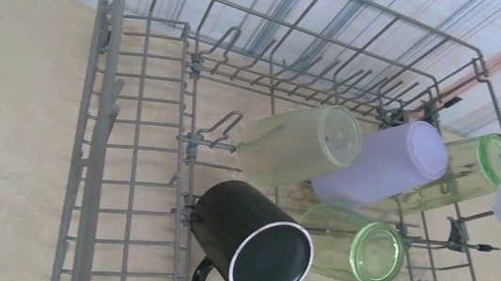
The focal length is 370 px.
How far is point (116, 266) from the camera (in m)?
0.369
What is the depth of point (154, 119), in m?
0.445
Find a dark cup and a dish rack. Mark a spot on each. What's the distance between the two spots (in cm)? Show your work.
Dark cup: pixel (256, 245), depth ≈ 29.8 cm
Dish rack: pixel (171, 92), depth ≈ 46.7 cm
Gap in the image plane ≈ 18.7 cm
Depth gap = 46.7 - 29.8 = 16.9 cm
Straight-line distance = sqrt(gap in the image plane^2 + depth gap^2) = sqrt(18.7^2 + 16.9^2) = 25.2 cm
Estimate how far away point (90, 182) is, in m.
0.183
